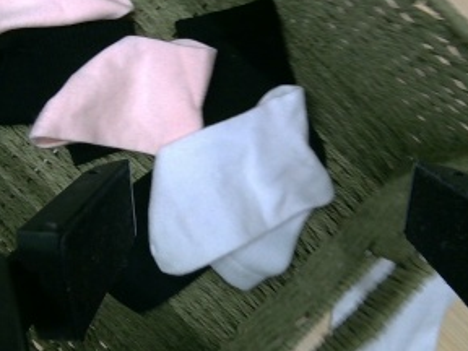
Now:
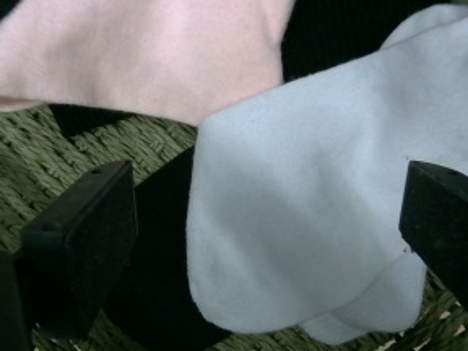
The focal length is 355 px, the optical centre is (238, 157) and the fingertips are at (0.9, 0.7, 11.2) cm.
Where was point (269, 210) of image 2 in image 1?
[195, 198]
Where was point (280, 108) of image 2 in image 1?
[200, 141]
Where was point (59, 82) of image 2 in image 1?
[78, 130]
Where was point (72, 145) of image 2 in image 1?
[78, 171]
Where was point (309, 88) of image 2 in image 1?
[216, 130]
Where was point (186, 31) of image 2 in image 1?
[148, 102]
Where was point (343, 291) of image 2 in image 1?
[237, 241]
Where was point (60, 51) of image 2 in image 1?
[79, 113]
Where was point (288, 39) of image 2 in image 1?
[206, 104]
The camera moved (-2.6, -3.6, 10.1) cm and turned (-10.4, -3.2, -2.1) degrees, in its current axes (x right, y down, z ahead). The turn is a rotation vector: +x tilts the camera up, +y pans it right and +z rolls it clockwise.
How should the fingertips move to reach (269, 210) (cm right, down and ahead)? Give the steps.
Same point in image 1: (195, 198)
Lens distortion: small
Without the rotation = (195, 198) rotated by (10.4, 3.2, 2.1) degrees = (215, 132)
Parallax in y = 132 - 210 = -78 px
Pixels from centre = 132 - 157 = -25 px
Depth = (focal length * move down - pixels from centre * move ahead) / parallax = (355 * (-3.6) - (-25) * 10.1) / (-78) = (-1278 - (-252.5)) / (-78) = -1025.5 / (-78) = 13.1 cm
Right of the camera = (x - centre x) * depth / focal length = (269 - 238) * 13.1 / 355 = 1.1 cm
Down from the camera = (y - centre y) * depth / focal length = (210 - 157) * 13.1 / 355 = 2.0 cm
From the fingertips = (right, down, depth) - fingertips = (1.1, 2.0, 13.1) - (0.9, 0.7, 11.2) = (0.2, 1.3, 1.9) cm
Is that point where the fingertips would close? no
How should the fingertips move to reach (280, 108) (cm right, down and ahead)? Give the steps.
Same point in image 1: (200, 141)
Lens distortion: small
Without the rotation = (200, 141) rotated by (10.4, 3.2, 2.1) degrees = (221, 74)
Parallax in x = 221 - 280 = -59 px
Pixels from centre = 221 - 238 = -17 px
Depth = (focal length * move right - pixels from centre * move ahead) / parallax = (355 * (-2.6) - (-17) * 10.1) / (-59) = (-923 - (-171.7)) / (-59) = -751.3 / (-59) = 12.7 cm
Right of the camera = (x - centre x) * depth / focal length = (280 - 238) * 12.7 / 355 = 1.5 cm
Down from the camera = (y - centre y) * depth / focal length = (108 - 157) * 12.7 / 355 = -1.8 cm
From the fingertips = (right, down, depth) - fingertips = (1.5, -1.8, 12.7) - (0.9, 0.7, 11.2) = (0.6, -2.5, 1.5) cm
Is that point where the fingertips would close? no
